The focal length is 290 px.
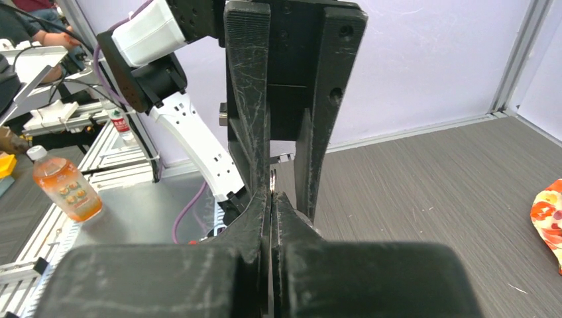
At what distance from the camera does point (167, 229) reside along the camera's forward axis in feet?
2.14

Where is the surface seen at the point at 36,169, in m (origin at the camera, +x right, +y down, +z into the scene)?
(-0.531, 0.016, 0.625)

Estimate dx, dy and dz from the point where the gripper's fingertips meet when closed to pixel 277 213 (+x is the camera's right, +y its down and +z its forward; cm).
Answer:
(0.3, 0.1, -4.1)

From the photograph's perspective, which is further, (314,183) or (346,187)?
(346,187)

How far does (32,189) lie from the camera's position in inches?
86.75

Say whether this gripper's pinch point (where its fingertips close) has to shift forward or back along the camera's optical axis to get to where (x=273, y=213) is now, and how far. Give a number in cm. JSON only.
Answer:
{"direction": "back", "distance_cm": 3.7}

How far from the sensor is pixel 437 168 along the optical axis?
2.219 ft

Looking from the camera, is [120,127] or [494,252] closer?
[494,252]

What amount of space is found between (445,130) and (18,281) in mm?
1076

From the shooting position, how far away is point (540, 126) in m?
0.74

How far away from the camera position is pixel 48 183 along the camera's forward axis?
0.62 metres

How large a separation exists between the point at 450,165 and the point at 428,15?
35.9cm

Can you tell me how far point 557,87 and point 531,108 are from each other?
8.5cm

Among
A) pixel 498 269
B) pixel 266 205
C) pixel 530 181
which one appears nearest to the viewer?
pixel 266 205

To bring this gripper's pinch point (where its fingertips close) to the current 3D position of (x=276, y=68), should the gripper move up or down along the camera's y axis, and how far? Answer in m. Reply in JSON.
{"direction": "up", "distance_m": 0.073}

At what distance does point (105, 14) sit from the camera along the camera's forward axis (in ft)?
1.86

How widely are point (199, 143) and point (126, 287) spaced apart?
0.47m

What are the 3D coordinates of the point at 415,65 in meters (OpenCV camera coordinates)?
(0.361, -0.256, 0.748)

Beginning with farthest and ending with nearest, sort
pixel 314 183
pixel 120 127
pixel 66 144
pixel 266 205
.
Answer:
pixel 66 144, pixel 120 127, pixel 314 183, pixel 266 205

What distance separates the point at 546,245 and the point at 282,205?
0.62 meters

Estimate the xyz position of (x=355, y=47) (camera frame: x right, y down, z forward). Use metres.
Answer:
(0.041, -0.060, 0.148)

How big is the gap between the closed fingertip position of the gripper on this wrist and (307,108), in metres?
0.06

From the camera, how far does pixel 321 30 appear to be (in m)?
0.14

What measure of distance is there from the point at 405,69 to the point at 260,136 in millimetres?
727

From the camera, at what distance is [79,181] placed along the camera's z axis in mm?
659

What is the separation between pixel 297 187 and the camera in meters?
0.18

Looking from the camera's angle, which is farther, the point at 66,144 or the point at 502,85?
the point at 66,144
